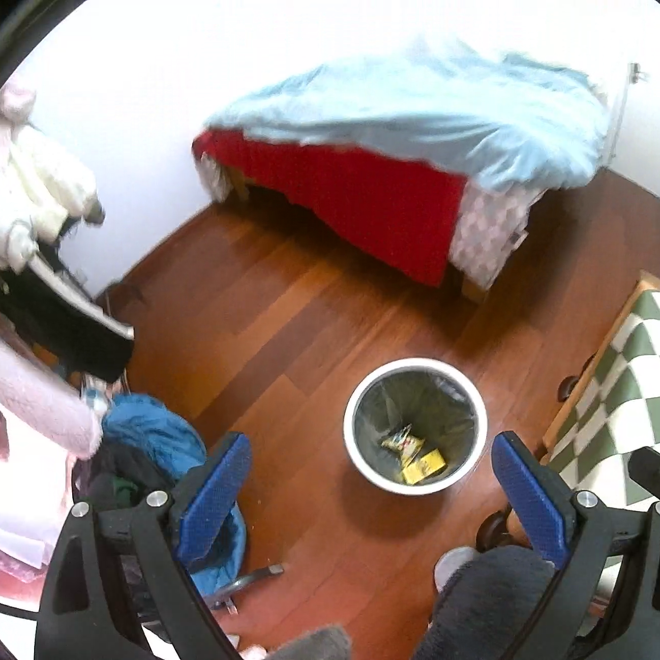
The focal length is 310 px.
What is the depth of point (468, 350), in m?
0.910
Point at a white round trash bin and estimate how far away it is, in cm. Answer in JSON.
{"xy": [362, 457], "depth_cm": 53.2}
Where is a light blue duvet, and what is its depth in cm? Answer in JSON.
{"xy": [418, 116], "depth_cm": 57.2}
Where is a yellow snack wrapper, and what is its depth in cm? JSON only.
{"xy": [401, 440], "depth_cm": 73.9}
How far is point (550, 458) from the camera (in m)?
0.510
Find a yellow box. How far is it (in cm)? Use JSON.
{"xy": [424, 465], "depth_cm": 70.7}
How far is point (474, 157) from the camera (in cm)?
54.9
